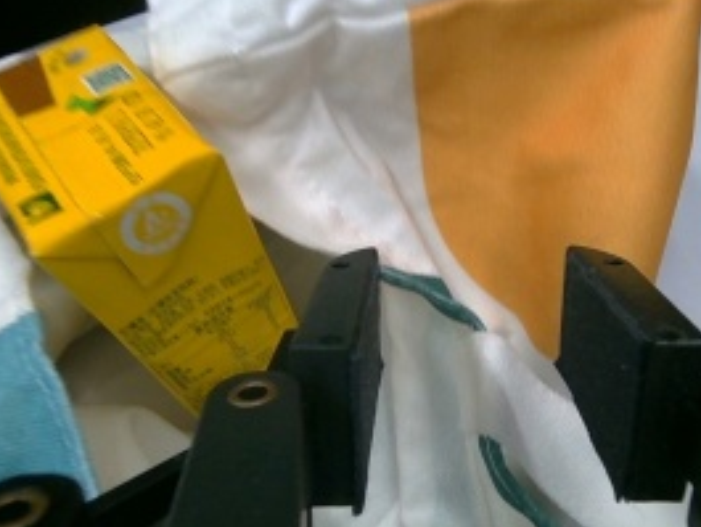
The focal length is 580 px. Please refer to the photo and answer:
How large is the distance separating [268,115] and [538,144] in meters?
0.076

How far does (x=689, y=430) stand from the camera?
7.0 centimetres

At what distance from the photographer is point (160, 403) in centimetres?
19.4

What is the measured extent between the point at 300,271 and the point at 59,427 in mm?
94

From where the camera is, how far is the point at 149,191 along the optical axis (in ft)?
0.388

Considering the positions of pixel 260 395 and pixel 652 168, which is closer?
pixel 260 395

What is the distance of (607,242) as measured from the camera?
0.478 feet

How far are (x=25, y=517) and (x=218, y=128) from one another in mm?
114

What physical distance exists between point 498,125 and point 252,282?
8.1 centimetres

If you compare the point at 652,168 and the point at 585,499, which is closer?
the point at 585,499

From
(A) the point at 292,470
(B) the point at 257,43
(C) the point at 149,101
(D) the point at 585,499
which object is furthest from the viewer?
(B) the point at 257,43

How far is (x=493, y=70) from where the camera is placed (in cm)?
15.7

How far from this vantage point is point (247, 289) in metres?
0.151

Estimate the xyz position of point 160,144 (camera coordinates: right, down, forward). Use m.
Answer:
(-0.039, -0.024, 0.123)

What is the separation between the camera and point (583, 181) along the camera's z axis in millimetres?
151

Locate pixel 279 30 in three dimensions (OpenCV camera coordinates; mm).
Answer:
(-18, -60, 151)

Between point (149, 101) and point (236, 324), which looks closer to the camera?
point (149, 101)

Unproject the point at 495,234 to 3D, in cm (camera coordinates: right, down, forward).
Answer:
(4.2, -0.8, 16.1)

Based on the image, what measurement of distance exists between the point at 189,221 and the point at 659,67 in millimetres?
124

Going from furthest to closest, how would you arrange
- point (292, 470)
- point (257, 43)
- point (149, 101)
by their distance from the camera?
1. point (257, 43)
2. point (149, 101)
3. point (292, 470)

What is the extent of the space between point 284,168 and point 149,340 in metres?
0.056

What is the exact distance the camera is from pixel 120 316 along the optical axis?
0.436 feet

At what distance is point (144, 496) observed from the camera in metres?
0.067
